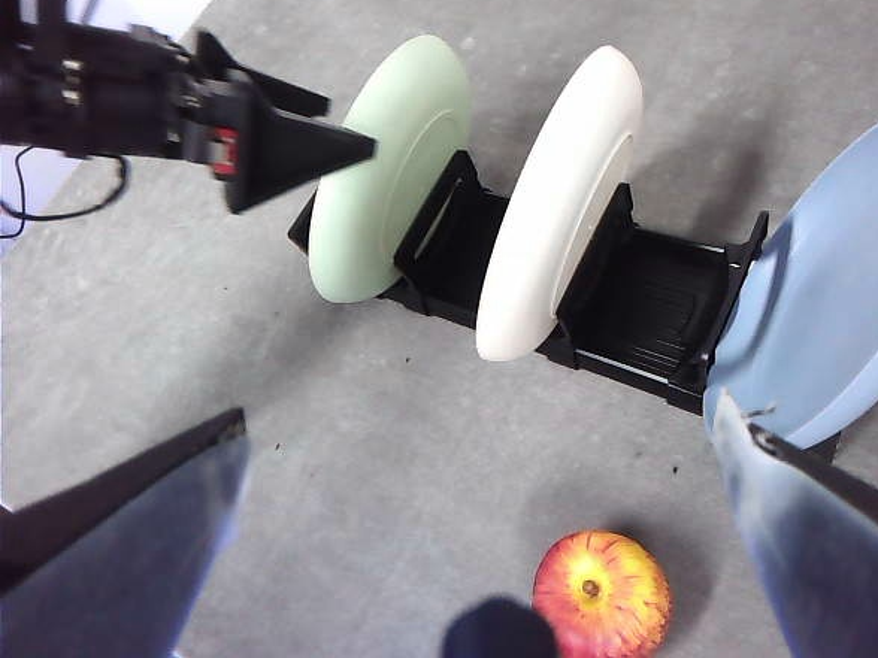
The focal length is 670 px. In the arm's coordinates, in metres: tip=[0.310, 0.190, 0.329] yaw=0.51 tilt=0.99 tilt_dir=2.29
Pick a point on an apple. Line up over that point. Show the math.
Apple: pixel (603, 594)
Going straight down, the gripper lands at: (637, 622)
Gap right in the picture ≈ -0.015 m
Gap up in the picture ≈ 0.013 m
Picture right, in the arm's axes = (cos(yaw), sin(yaw)) = (cos(0.51), sin(0.51)) = (0.873, 0.488)
Picture up, in the arm's axes = (-sin(yaw), cos(yaw)) = (-0.488, 0.873)
Move = gap right * picture right + gap up * picture up = -0.015 * (0.873, 0.488) + 0.013 * (-0.488, 0.873) = (-0.019, 0.004) m
Target = tip + move = (0.310, 0.190) + (-0.019, 0.004) = (0.291, 0.194) m
Distance to move = sqrt((-0.019)^2 + 0.004^2) = 0.019 m
Lined up already (within 0.02 m)? 0.019 < 0.02, so yes
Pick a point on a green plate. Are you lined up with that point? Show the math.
Green plate: pixel (394, 166)
Going straight down, the gripper lands at: (637, 622)
Gap right in the picture ≈ -0.108 m
Gap up in the picture ≈ 0.247 m
Picture right, in the arm's axes = (cos(yaw), sin(yaw)) = (cos(0.51), sin(0.51)) = (0.873, 0.488)
Picture up, in the arm's axes = (-sin(yaw), cos(yaw)) = (-0.488, 0.873)
Move = gap right * picture right + gap up * picture up = -0.108 * (0.873, 0.488) + 0.247 * (-0.488, 0.873) = (-0.215, 0.163) m
Target = tip + move = (0.310, 0.190) + (-0.215, 0.163) = (0.095, 0.353) m
Distance to move = sqrt((-0.215)^2 + 0.163^2) = 0.270 m
Lined up (within 0.02 m)? 0.270 >= 0.02, so no
